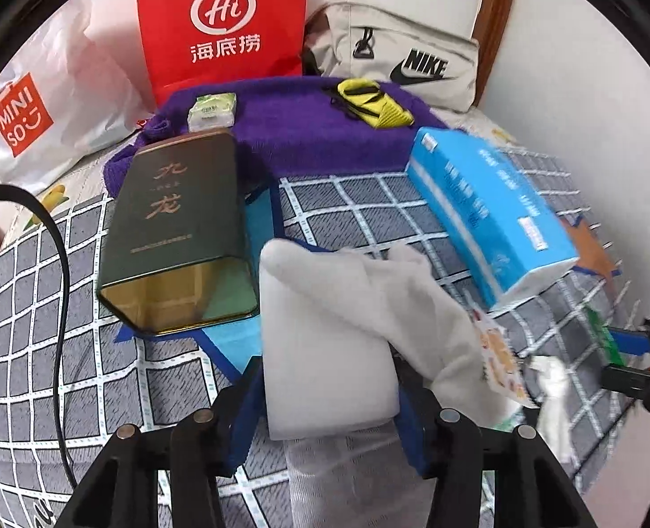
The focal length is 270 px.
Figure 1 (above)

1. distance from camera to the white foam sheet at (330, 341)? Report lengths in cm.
That's 10.4 centimetres.
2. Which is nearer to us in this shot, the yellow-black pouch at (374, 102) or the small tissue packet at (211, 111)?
That would be the small tissue packet.
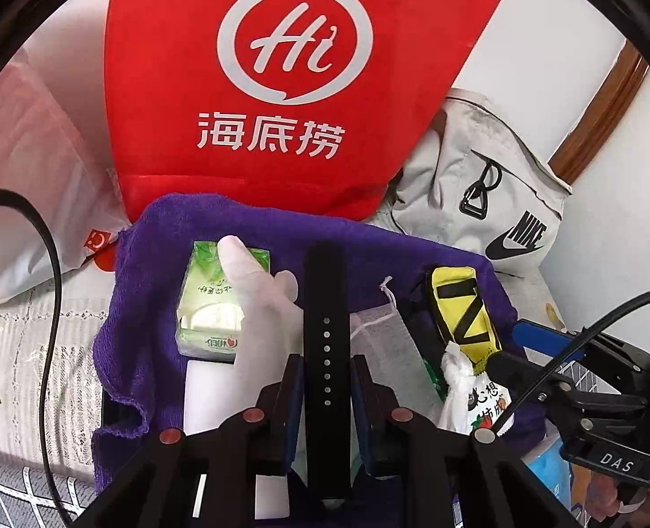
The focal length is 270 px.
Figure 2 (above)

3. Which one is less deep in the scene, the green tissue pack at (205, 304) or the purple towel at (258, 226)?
The green tissue pack is closer to the camera.
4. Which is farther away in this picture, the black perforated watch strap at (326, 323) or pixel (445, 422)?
Pixel (445, 422) is further.
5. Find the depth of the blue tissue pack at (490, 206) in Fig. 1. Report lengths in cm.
I'd estimate 15.7 centimetres.
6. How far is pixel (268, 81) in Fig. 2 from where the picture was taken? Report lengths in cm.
Approximately 13.0 centimetres.
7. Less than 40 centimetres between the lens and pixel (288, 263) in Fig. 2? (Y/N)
Y
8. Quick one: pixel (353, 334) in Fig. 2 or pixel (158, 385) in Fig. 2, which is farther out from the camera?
That's pixel (353, 334) in Fig. 2.
